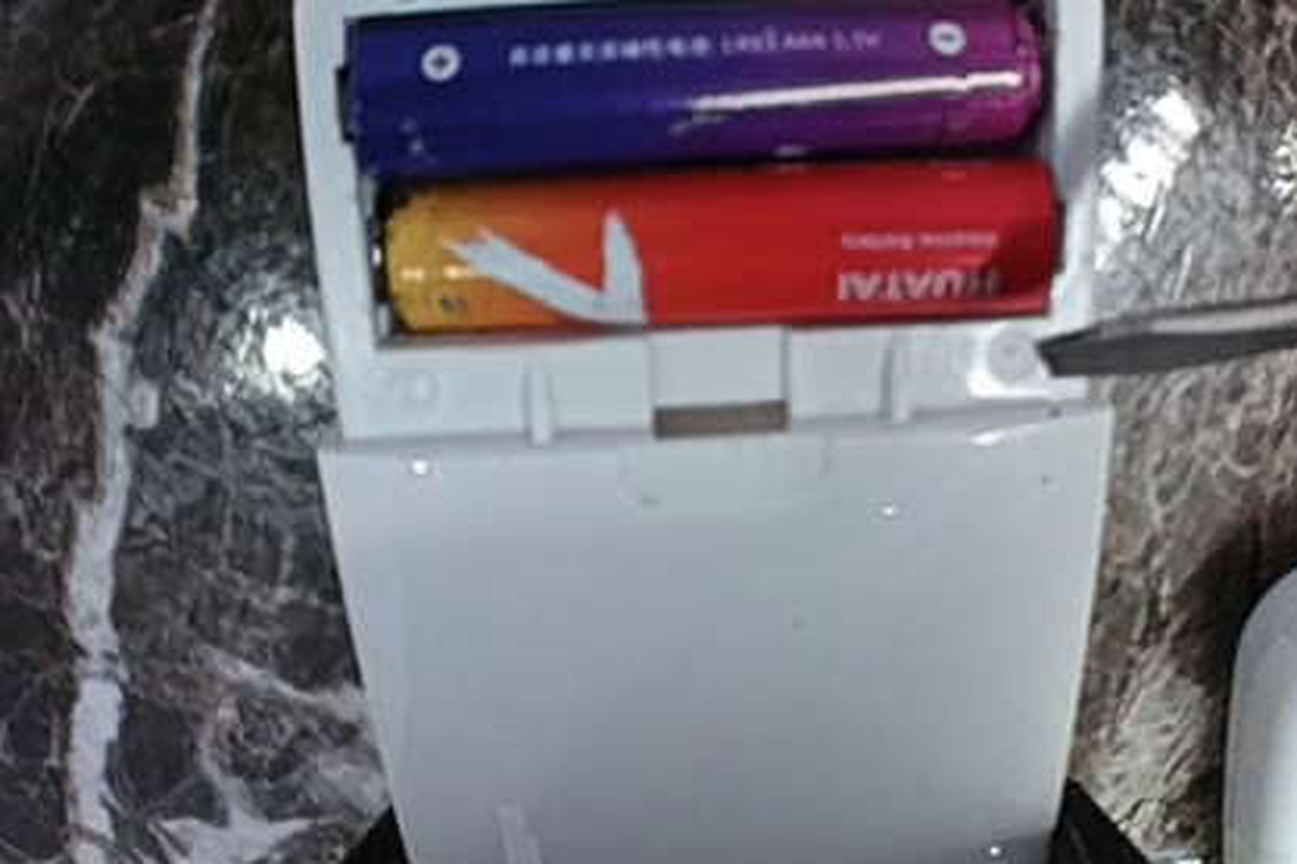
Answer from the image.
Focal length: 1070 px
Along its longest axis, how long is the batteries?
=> 0.043 m
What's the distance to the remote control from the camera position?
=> 0.072 m
